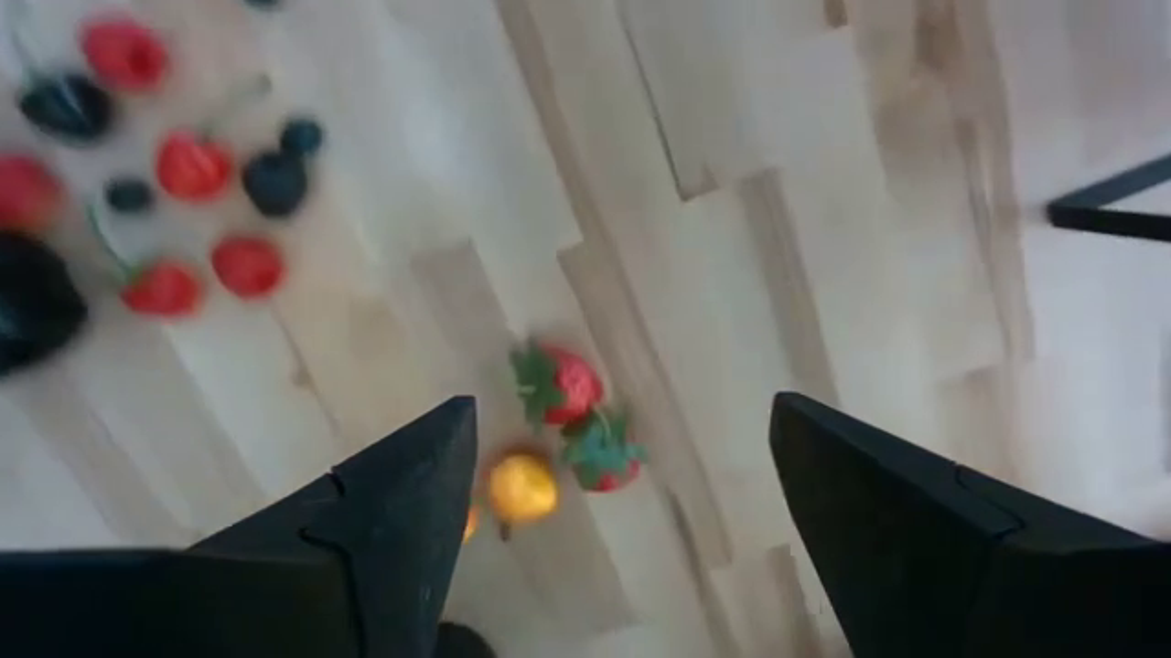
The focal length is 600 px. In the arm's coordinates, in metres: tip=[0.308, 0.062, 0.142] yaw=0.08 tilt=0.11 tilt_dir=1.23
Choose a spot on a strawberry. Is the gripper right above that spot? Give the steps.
Strawberry: pixel (558, 384)
Spot straight below the gripper: (591, 279)
Error right in the image: about -0.014 m
Error up in the image: about -0.041 m
Image right, in the arm's axes = (cos(yaw), sin(yaw)) = (cos(0.08), sin(0.08)) = (0.997, 0.080)
Image up, in the arm's axes = (-sin(yaw), cos(yaw)) = (-0.080, 0.997)
Move = error right * image right + error up * image up = -0.014 * (0.997, 0.080) + (-0.041) * (-0.080, 0.997) = (-0.011, -0.042) m
Goal = tip + move = (0.308, 0.062) + (-0.011, -0.042) = (0.297, 0.020) m
Distance to move = sqrt((-0.011)^2 + (-0.042)^2) = 0.043 m
Lined up (within 0.02 m)? 0.043 >= 0.02, so no
